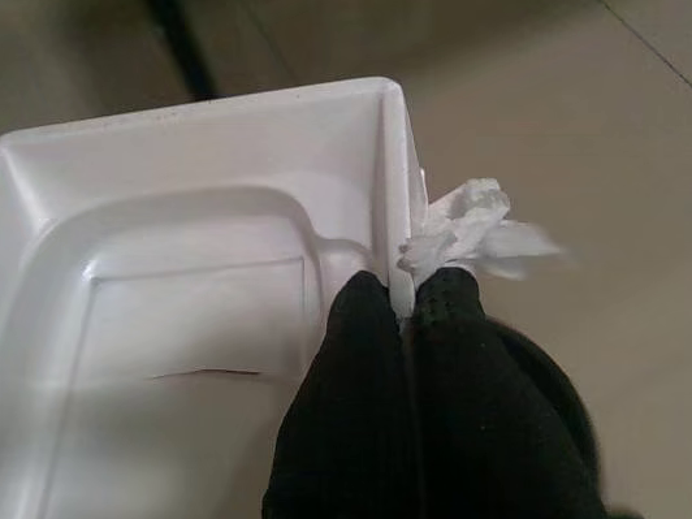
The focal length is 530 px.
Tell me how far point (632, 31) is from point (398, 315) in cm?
101.1

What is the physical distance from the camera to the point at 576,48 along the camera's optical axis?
87.9 centimetres

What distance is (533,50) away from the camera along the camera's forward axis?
883 mm

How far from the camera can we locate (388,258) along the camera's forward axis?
95 millimetres

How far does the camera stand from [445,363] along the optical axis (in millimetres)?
68

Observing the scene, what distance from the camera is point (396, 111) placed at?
0.12 meters

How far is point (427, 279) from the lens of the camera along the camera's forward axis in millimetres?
89

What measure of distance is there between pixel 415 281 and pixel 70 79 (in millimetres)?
993

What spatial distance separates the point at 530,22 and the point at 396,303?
96.4 cm

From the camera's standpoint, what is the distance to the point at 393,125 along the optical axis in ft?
0.37

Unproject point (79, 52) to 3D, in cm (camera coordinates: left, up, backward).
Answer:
(46.2, 35.9, -92.2)

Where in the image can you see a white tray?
(171, 301)

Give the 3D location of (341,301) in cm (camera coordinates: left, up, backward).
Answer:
(0.1, -0.6, -8.2)

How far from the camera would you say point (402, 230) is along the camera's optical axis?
9.9cm
